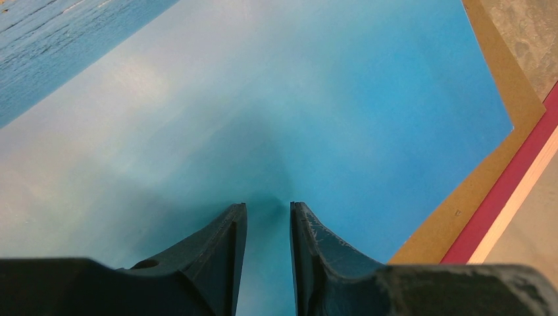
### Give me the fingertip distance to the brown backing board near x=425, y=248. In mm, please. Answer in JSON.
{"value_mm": 127}

